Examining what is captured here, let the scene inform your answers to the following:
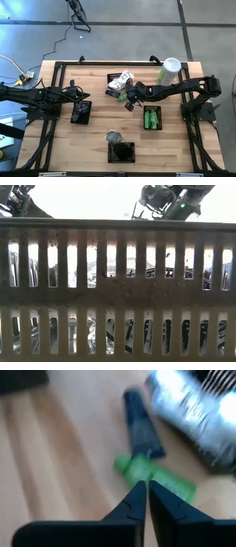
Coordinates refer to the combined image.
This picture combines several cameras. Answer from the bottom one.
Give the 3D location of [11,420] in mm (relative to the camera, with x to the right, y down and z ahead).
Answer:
(-154, -56, 248)

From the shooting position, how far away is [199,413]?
150 millimetres

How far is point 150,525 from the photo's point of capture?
0.576 ft

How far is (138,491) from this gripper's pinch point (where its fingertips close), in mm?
25

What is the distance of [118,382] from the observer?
25.9 cm

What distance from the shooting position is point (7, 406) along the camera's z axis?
0.26m

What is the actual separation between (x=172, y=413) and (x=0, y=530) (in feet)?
0.74

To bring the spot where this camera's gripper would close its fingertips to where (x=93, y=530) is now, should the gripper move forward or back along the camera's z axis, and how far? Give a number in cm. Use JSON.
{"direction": "back", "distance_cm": 7.2}

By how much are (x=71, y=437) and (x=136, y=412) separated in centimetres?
9.6

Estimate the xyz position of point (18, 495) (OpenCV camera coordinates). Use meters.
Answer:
(-0.119, 0.045, 0.204)

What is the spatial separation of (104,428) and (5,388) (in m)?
0.16

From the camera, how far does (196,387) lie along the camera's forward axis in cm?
15.9

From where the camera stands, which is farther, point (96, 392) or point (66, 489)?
point (96, 392)

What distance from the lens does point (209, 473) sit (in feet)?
0.62

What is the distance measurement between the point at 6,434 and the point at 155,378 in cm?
21.5

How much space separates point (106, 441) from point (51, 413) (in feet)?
0.32

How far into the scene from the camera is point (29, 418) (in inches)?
9.68

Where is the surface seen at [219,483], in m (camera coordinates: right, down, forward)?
(0.125, 0.031, 0.185)

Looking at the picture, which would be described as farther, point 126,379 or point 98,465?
point 126,379

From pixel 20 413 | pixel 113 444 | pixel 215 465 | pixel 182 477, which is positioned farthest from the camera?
pixel 20 413

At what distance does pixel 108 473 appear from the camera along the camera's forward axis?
20.4 cm

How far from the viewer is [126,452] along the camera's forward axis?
212 mm

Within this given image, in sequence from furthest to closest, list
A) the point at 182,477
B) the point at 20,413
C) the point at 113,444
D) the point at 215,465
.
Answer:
the point at 20,413
the point at 113,444
the point at 182,477
the point at 215,465

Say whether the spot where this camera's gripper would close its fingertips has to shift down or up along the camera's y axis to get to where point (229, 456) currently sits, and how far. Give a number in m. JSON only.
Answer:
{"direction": "up", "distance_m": 0.021}

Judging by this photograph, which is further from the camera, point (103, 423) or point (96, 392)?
point (96, 392)

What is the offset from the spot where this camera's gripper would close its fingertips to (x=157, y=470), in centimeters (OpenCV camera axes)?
(2.3, -0.6, 6.6)

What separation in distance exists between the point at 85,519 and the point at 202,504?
0.14m
